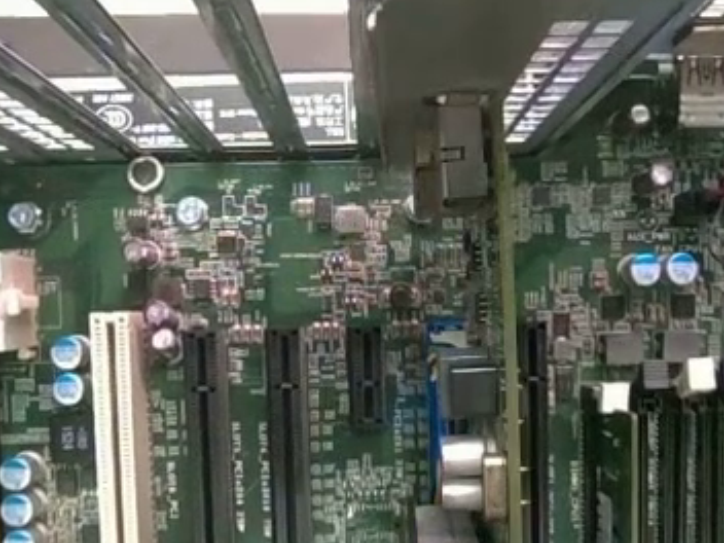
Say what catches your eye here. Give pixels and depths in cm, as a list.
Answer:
- motherboard (266,278): 21.0 cm

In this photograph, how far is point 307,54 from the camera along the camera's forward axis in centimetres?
13.9

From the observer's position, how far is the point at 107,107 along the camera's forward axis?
16.9 centimetres

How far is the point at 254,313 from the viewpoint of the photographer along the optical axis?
0.21 meters

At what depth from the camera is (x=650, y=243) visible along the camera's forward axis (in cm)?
21.0

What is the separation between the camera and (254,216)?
8.33 inches

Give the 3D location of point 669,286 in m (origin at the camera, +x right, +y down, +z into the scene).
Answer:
(0.081, 0.004, 0.209)

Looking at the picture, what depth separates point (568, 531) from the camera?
0.20 metres

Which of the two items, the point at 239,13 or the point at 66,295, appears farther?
the point at 66,295

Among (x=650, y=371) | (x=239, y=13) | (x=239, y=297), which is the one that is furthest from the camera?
(x=239, y=297)

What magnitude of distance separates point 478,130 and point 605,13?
24 mm

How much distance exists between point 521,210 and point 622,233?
0.03 meters

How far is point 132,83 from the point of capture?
0.15 meters

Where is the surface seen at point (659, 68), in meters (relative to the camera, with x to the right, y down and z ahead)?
(0.068, -0.046, 0.187)

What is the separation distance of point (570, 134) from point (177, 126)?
0.321 feet

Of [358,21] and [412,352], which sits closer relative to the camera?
[358,21]

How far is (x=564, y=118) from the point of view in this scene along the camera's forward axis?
6.99 inches
